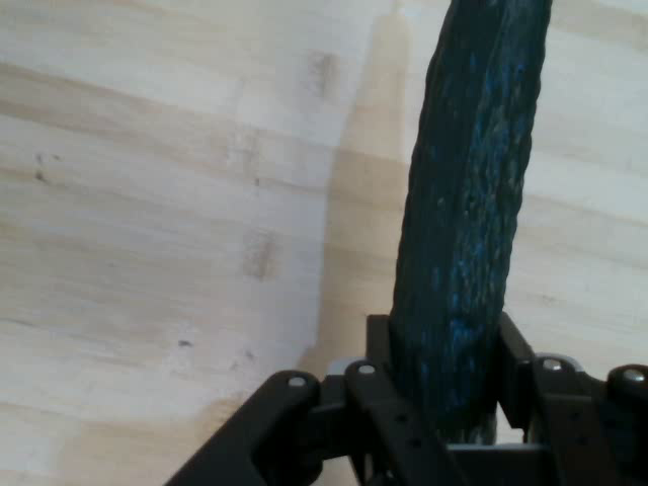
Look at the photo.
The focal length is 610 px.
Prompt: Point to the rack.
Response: I can't tell, because I don't see any rack.

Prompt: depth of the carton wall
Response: This photo doesn't show any carton wall.

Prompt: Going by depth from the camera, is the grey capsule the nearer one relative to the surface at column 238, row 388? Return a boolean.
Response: I don't see any grey capsule in this image.

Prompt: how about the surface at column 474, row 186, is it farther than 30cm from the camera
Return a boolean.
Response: False

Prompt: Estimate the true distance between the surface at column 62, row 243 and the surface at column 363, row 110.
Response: 15.2cm

